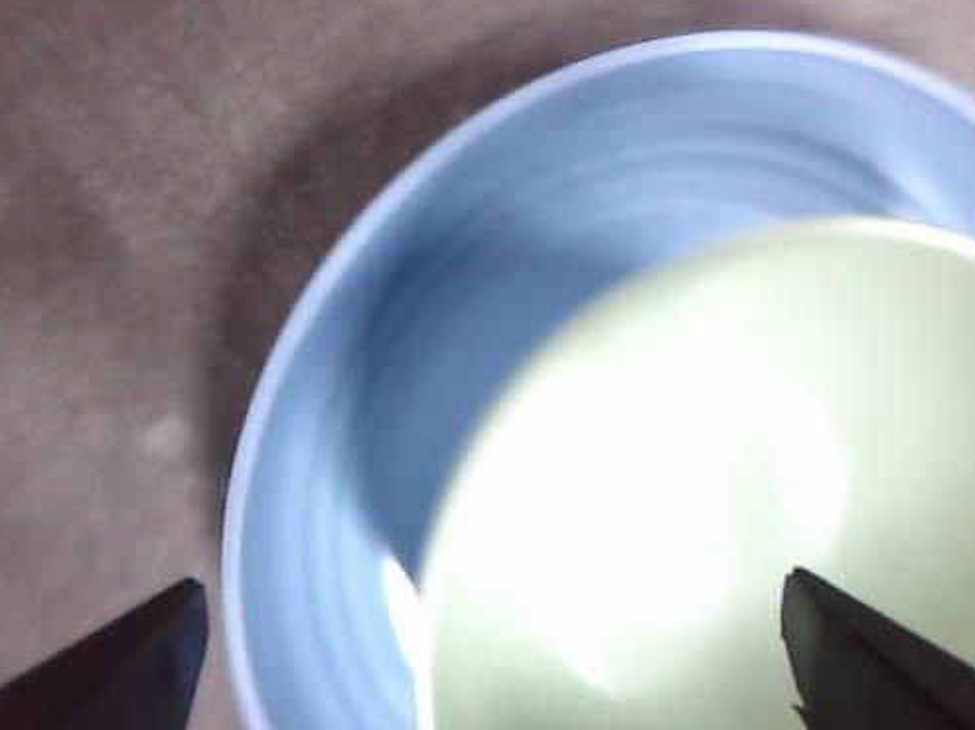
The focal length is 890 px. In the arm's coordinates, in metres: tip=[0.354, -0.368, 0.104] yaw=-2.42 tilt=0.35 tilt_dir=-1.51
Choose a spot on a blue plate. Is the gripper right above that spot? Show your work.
Blue plate: at (652, 150)
Going straight down, the gripper lands at: (466, 544)
Offset right in the image ≈ 0.041 m
Offset up in the image ≈ 0.071 m
Image right, in the arm's axes = (cos(yaw), sin(yaw)) = (cos(-2.42), sin(-2.42)) = (-0.751, -0.661)
Image up, in the arm's axes = (-sin(yaw), cos(yaw)) = (0.661, -0.751)
Move = offset right · image right + offset up · image up = 0.041 · (-0.751, -0.661) + 0.071 · (0.661, -0.751) = (0.016, -0.080) m
New position = tip + move = (0.354, -0.368) + (0.016, -0.080) = (0.370, -0.448) m
Distance to move = √(0.016² + (-0.080)²) = 0.082 m
Lined up (within 0.02 m)? 0.082 ≥ 0.02, so no
